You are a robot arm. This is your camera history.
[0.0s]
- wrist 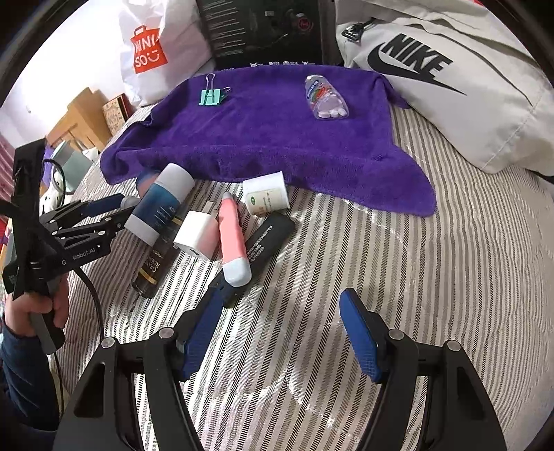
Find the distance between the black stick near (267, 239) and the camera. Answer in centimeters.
14.7 centimetres
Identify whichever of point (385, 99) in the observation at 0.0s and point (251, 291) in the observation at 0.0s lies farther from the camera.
Point (385, 99) in the observation at 0.0s
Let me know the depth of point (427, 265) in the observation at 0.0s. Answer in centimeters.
13.0 centimetres
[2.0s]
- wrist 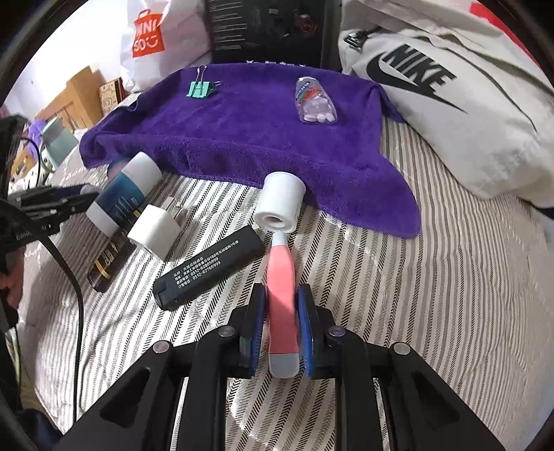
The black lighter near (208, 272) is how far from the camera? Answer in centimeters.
11.9 centimetres
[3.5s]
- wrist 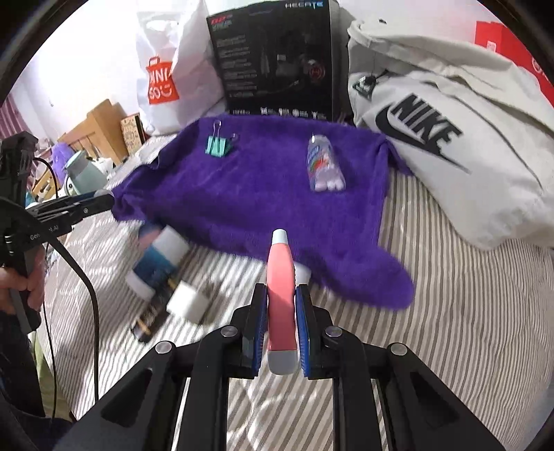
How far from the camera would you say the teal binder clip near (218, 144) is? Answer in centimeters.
28.9 centimetres
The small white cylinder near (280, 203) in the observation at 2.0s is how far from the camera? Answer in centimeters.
12.1 centimetres
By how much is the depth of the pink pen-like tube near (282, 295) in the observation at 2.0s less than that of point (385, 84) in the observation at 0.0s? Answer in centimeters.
8.7 centimetres
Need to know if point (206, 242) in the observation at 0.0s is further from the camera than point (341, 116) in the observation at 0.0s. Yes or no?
No
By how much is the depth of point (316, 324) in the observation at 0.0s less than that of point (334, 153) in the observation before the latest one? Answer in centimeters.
4.9 centimetres
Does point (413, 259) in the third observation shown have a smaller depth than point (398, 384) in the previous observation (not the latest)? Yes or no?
No
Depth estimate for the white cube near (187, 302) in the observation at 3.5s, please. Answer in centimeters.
15.6 centimetres
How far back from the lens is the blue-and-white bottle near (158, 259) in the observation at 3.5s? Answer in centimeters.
18.0 centimetres
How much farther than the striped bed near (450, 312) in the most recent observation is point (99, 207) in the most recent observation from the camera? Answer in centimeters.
2.6 centimetres
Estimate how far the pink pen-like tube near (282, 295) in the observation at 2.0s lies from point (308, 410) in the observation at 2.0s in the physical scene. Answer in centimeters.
7.0 centimetres
